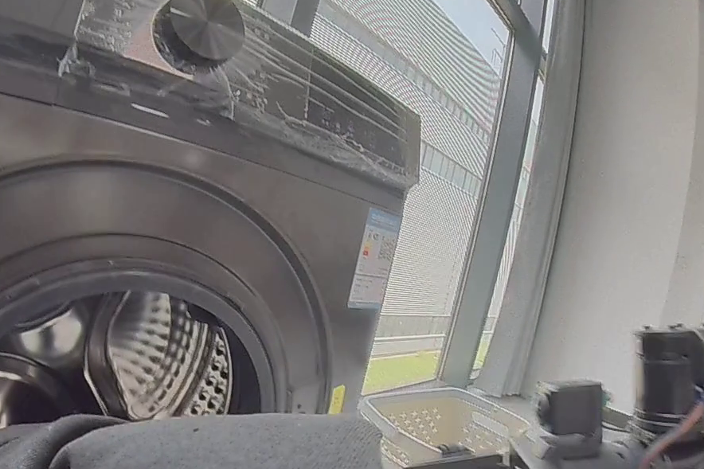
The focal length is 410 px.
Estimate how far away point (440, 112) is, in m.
1.61
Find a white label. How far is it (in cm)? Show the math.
Location: (376, 255)
Edges: (363, 307), (387, 212)
Span in the image = √((387 - 363)² + (307 - 212)²) = 98 px
Real span ≈ 11.0 cm
Distance from the camera = focal length · real span / span in the image = 410 · 11.0 / 98 = 46.0 cm
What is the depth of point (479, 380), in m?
2.17
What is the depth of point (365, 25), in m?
1.19
